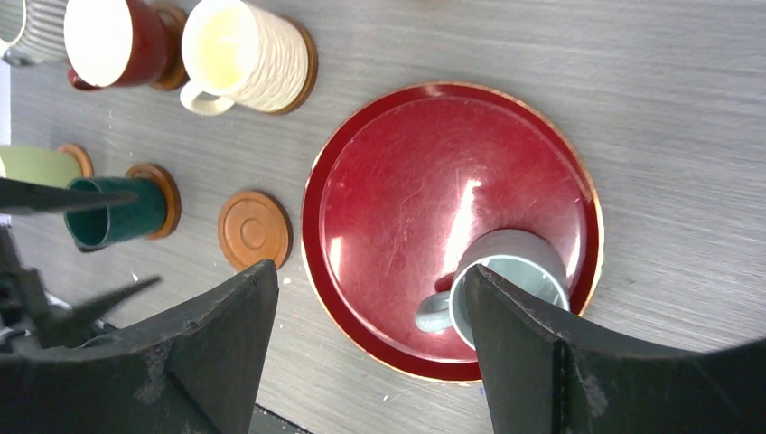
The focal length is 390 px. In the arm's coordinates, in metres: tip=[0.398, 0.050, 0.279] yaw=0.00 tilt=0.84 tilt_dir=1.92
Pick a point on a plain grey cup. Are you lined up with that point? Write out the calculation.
Plain grey cup: pixel (509, 250)
Where the gripper would land if it went straight down: (466, 215)
Error right in the image ~ 0.045 m
Error up in the image ~ -0.021 m
Image right, in the arm's axes = (cos(yaw), sin(yaw)) = (cos(0.00), sin(0.00)) = (1.000, 0.000)
Image up, in the arm's axes = (-sin(yaw), cos(yaw)) = (0.000, 1.000)
Move = error right * image right + error up * image up = 0.045 * (1.000, 0.000) + (-0.021) * (0.000, 1.000) = (0.045, -0.021) m
Goal = tip + move = (0.398, 0.050) + (0.045, -0.021) = (0.443, 0.029) m
Distance to move = sqrt(0.045**2 + (-0.021)**2) = 0.050 m
Lined up (within 0.02 m)? 0.050 >= 0.02, so no
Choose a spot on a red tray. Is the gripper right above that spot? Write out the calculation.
Red tray: pixel (448, 166)
Where the gripper would land if it went straight down: (466, 215)
Error right in the image ~ -0.018 m
Error up in the image ~ 0.049 m
Image right, in the arm's axes = (cos(yaw), sin(yaw)) = (cos(0.00), sin(0.00)) = (1.000, 0.000)
Image up, in the arm's axes = (-sin(yaw), cos(yaw)) = (0.000, 1.000)
Move = error right * image right + error up * image up = -0.018 * (1.000, 0.000) + 0.049 * (0.000, 1.000) = (-0.018, 0.049) m
Goal = tip + move = (0.398, 0.050) + (-0.018, 0.049) = (0.380, 0.099) m
Distance to move = sqrt((-0.018)**2 + 0.049**2) = 0.052 m
Lined up (within 0.02 m)? 0.052 >= 0.02, so no
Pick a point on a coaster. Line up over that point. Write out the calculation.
Coaster: pixel (254, 221)
Where the gripper would land if it went straight down: (466, 215)
Error right in the image ~ -0.261 m
Error up in the image ~ -0.015 m
Image right, in the arm's axes = (cos(yaw), sin(yaw)) = (cos(0.00), sin(0.00)) = (1.000, 0.000)
Image up, in the arm's axes = (-sin(yaw), cos(yaw)) = (0.000, 1.000)
Move = error right * image right + error up * image up = -0.261 * (1.000, 0.000) + (-0.015) * (0.000, 1.000) = (-0.261, -0.015) m
Goal = tip + move = (0.398, 0.050) + (-0.261, -0.015) = (0.137, 0.035) m
Distance to move = sqrt((-0.261)**2 + (-0.015)**2) = 0.261 m
Already lined up (within 0.02 m)? 0.261 >= 0.02, so no
